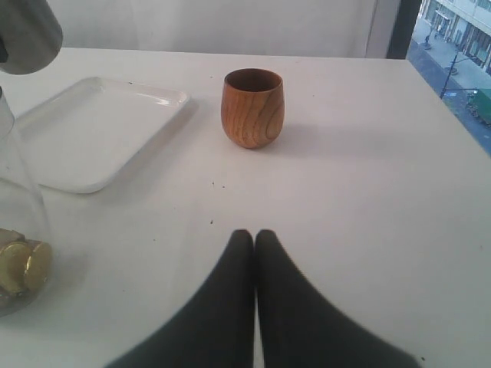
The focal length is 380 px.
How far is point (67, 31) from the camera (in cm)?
76.5
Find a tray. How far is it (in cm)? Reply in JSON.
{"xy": [100, 126], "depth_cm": 49.4}
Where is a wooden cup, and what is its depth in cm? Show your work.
Location: (253, 107)
Endpoints: (253, 68), (253, 149)
Span in the image = 149 − 68 = 81 px
True span ≈ 9.7 cm
Depth = focal length × true span / span in the image = 380 × 9.7 / 81 = 45.5 cm
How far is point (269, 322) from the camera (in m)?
0.07
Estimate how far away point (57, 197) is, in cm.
38.0
